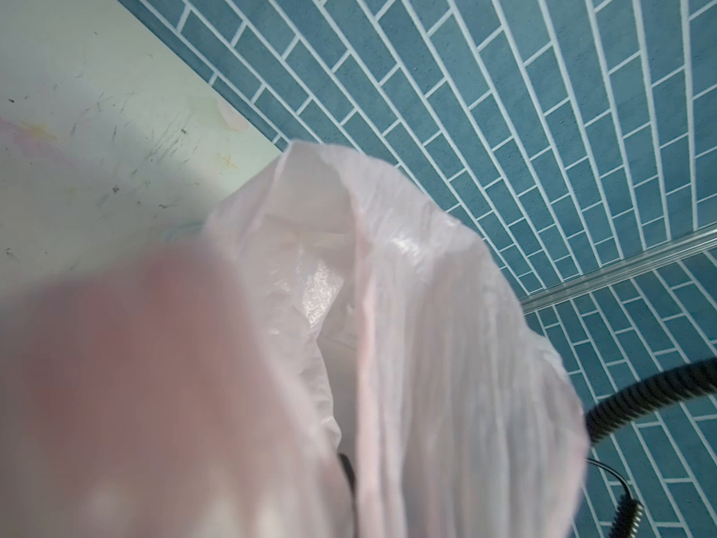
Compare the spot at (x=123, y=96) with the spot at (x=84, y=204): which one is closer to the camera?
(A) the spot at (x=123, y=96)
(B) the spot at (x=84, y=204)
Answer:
(B) the spot at (x=84, y=204)
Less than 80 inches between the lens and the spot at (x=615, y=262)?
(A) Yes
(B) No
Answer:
(A) Yes
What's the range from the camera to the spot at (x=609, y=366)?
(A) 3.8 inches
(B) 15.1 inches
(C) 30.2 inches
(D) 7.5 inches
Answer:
(C) 30.2 inches
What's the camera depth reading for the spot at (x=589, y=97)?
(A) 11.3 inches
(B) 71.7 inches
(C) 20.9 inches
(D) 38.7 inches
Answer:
(C) 20.9 inches
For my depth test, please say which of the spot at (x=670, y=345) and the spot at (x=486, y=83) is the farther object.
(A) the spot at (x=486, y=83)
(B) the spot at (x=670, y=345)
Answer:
(B) the spot at (x=670, y=345)
